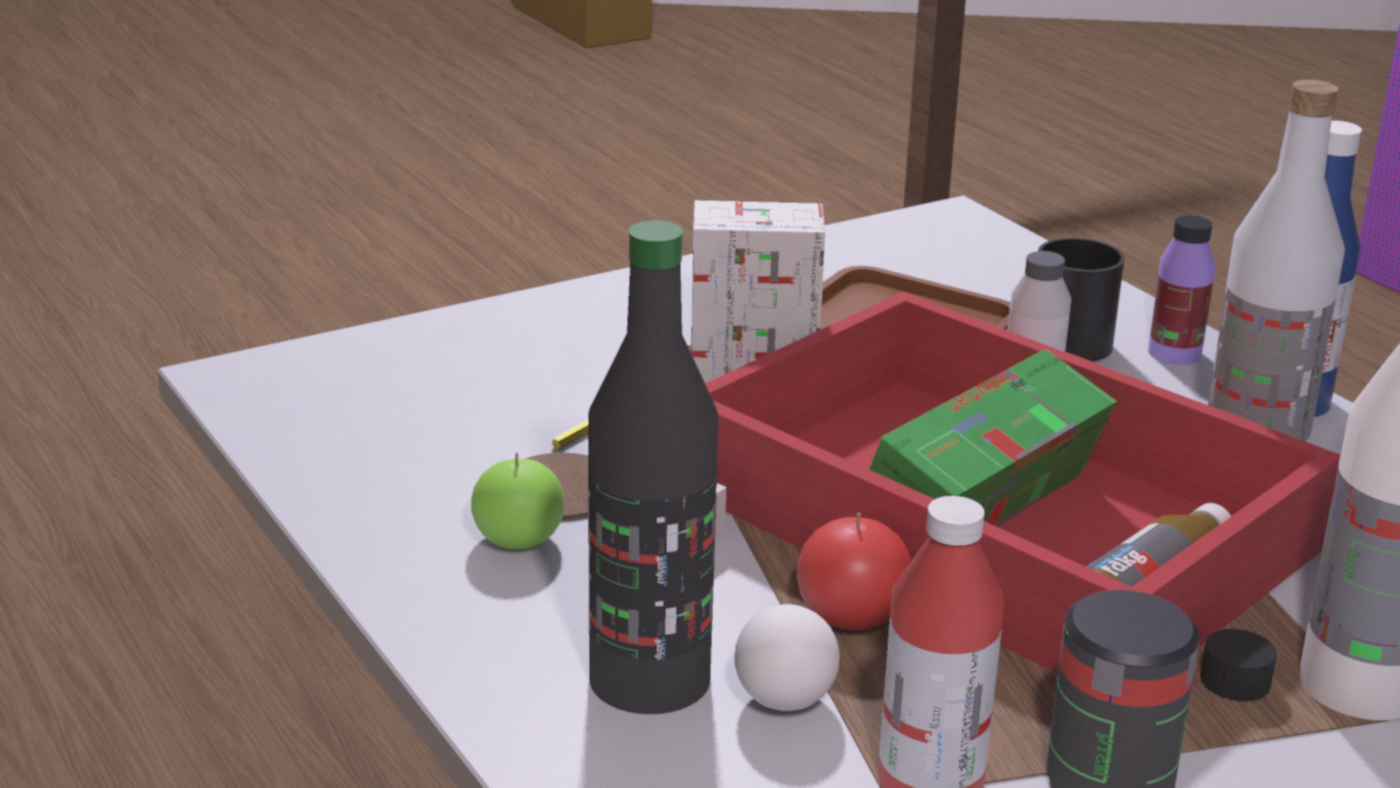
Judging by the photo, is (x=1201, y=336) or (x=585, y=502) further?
(x=1201, y=336)

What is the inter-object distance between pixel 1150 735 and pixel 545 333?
2.413 ft

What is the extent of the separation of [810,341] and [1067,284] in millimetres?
252

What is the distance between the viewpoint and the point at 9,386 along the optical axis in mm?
2921

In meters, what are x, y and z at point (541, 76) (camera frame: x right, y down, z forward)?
(-0.337, -0.676, 4.250)

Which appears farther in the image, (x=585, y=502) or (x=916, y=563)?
(x=585, y=502)

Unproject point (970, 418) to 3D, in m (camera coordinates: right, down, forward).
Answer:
(0.186, 0.017, 1.375)

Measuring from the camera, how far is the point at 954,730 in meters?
1.108

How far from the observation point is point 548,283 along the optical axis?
3292mm

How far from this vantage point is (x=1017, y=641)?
4.171 feet

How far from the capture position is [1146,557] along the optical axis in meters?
1.286

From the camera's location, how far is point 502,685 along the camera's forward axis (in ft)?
4.052

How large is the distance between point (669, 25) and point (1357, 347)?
198.8 cm

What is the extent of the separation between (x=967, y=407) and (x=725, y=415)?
6.62 inches

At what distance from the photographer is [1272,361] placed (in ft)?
4.647

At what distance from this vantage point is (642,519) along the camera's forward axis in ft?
3.771

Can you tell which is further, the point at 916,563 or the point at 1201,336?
the point at 1201,336
